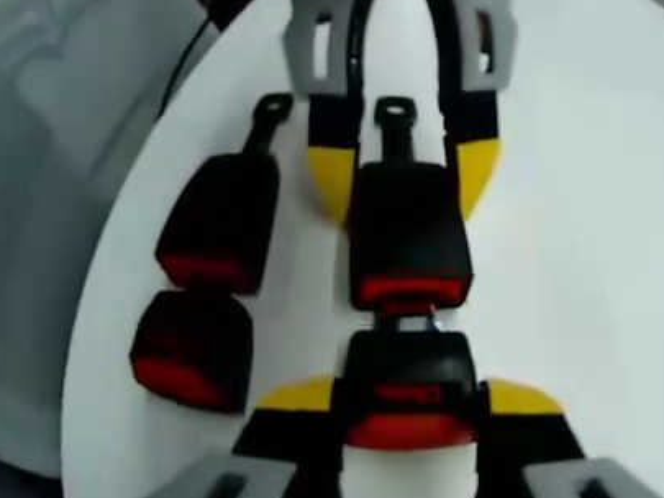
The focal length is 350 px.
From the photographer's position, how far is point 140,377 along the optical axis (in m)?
0.124

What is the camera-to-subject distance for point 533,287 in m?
0.150

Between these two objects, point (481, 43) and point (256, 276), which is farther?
point (256, 276)

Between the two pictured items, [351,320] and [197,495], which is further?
[351,320]

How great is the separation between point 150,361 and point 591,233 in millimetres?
234

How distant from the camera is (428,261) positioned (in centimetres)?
12.9

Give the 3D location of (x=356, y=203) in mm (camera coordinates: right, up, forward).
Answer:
(11, 20, 154)

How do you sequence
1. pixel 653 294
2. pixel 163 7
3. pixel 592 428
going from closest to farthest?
pixel 592 428 → pixel 653 294 → pixel 163 7

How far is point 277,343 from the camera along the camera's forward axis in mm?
151

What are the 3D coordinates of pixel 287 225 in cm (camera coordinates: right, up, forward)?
(-2.4, 1.2, 18.3)

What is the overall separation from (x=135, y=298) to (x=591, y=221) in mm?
267

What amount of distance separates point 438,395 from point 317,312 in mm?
69

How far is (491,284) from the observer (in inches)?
6.08

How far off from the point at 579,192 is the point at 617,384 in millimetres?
123

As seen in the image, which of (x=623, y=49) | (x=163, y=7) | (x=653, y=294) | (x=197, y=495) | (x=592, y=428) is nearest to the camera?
(x=197, y=495)

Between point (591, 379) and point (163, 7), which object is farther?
point (163, 7)

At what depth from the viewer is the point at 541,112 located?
0.219 metres

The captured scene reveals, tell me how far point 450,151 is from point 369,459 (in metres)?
0.136

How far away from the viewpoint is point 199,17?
30.4 cm

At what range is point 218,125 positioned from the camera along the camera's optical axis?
235mm

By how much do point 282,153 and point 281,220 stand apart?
5.2 centimetres

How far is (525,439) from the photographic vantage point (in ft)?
0.207

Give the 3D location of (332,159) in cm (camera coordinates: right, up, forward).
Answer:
(-0.1, 3.8, 14.6)
